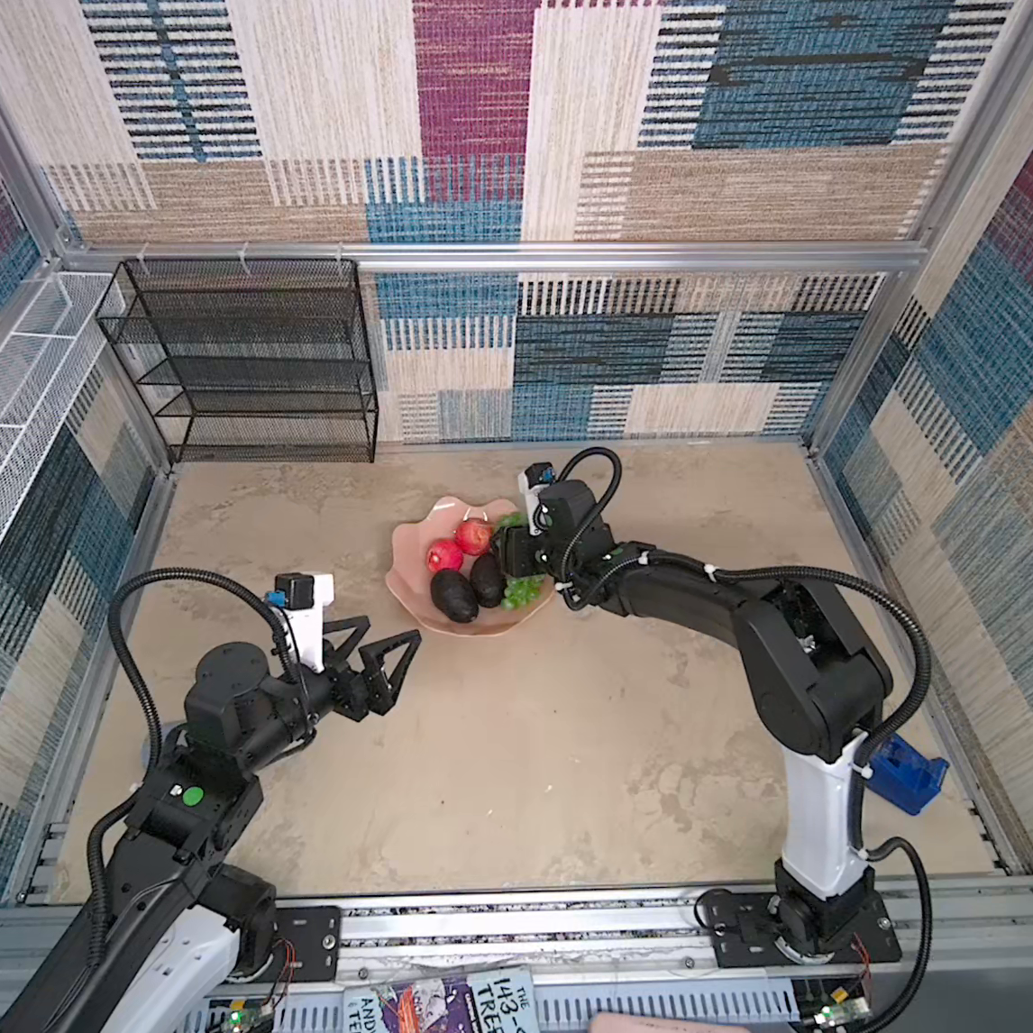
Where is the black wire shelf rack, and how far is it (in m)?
(226, 361), 1.124 m
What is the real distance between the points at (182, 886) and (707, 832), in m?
0.599
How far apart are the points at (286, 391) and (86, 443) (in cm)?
31.6
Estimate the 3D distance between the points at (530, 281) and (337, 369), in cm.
35.0
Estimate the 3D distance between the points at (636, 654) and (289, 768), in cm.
49.6
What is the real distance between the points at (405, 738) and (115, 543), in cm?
59.3
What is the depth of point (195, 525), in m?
1.136
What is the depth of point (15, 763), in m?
0.858
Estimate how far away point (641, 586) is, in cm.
69.8
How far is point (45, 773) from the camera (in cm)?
91.9
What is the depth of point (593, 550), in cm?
79.0
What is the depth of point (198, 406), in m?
1.164
